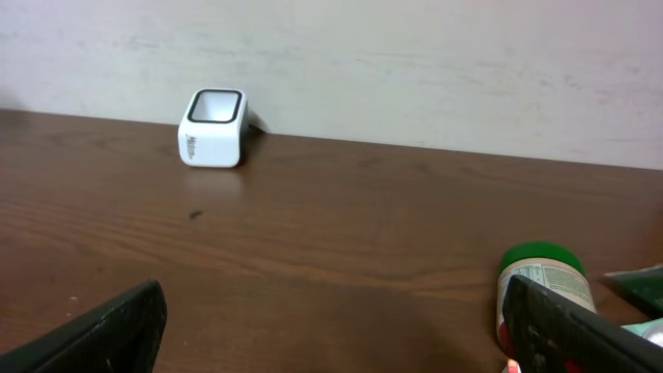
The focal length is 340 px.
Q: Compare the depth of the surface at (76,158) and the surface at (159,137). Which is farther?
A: surface at (159,137)
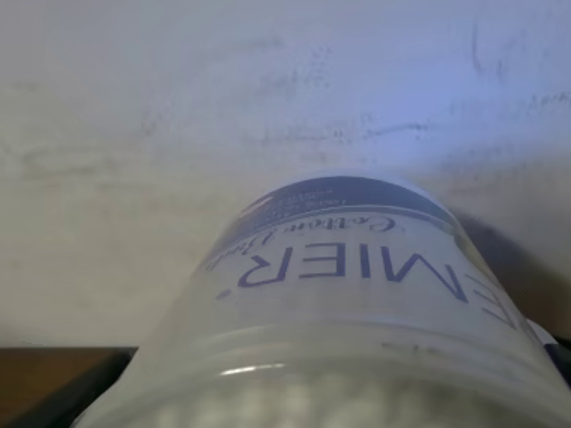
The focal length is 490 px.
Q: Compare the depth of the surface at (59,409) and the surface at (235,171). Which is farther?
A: surface at (235,171)
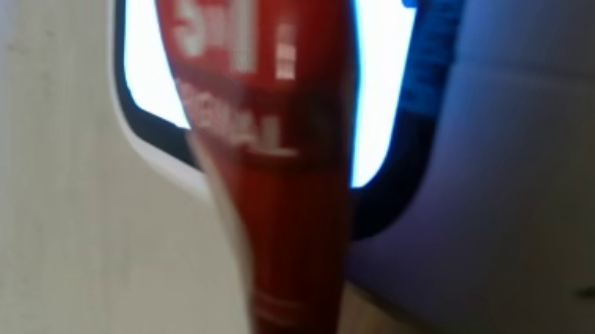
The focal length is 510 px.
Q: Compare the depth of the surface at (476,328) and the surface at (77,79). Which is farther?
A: surface at (77,79)
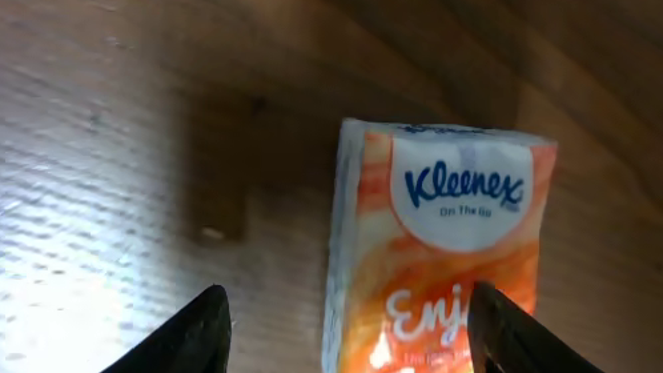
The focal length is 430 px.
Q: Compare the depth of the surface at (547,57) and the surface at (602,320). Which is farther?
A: surface at (602,320)
